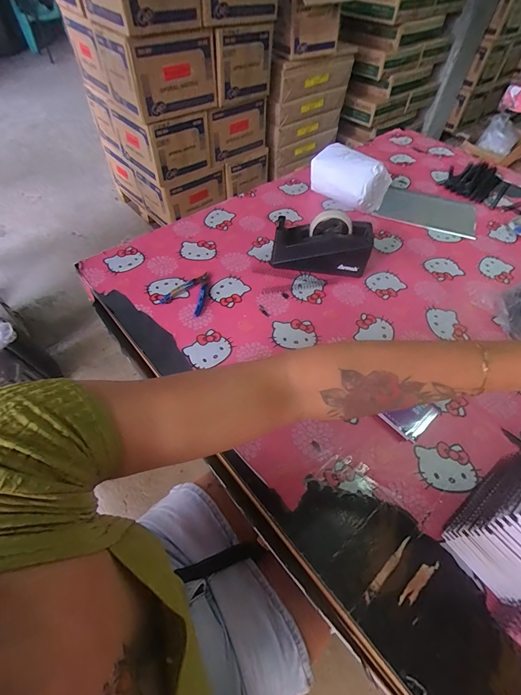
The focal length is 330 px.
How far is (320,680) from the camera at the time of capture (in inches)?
39.47

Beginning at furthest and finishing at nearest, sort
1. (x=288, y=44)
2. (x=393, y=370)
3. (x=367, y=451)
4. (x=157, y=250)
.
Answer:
(x=288, y=44), (x=157, y=250), (x=367, y=451), (x=393, y=370)

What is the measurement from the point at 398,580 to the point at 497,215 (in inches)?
37.51

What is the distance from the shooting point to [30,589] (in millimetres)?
176

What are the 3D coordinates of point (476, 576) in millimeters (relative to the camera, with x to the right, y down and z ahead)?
(266, 283, 410)

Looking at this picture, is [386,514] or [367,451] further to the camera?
[367,451]

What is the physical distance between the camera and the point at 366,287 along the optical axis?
716 mm

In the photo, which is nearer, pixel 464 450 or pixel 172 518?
pixel 464 450

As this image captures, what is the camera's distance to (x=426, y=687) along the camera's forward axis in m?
0.349

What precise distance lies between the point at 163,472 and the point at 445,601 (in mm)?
1124

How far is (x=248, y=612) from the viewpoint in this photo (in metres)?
0.507

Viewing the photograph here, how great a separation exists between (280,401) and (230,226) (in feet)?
2.184

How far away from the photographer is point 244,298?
685mm

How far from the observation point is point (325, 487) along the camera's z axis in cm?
46.6

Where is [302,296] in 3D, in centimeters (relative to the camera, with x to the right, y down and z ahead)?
(8.8, -10.5, 69.2)

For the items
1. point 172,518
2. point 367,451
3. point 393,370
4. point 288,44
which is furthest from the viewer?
point 288,44

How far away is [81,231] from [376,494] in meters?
2.634

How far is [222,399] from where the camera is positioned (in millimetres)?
272

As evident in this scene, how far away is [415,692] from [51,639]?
15.20 inches

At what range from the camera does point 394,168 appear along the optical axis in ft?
3.484

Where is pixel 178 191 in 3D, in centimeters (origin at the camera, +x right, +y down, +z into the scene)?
(-49.6, -94.6, 201.7)

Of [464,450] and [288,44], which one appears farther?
[288,44]

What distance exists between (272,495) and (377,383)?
258 mm
